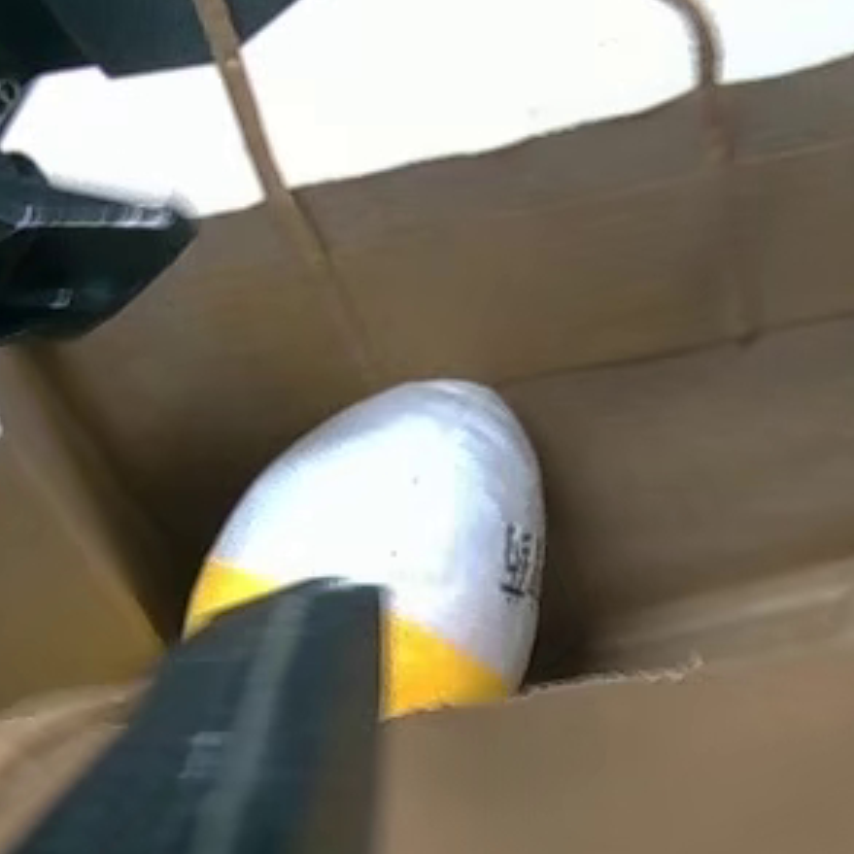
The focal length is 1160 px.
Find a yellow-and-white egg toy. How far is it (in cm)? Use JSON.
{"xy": [409, 496], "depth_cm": 22.0}
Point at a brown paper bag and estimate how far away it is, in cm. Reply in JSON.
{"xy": [791, 322], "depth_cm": 25.9}
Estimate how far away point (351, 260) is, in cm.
24.2
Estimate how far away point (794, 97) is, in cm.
23.3
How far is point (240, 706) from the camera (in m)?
0.071
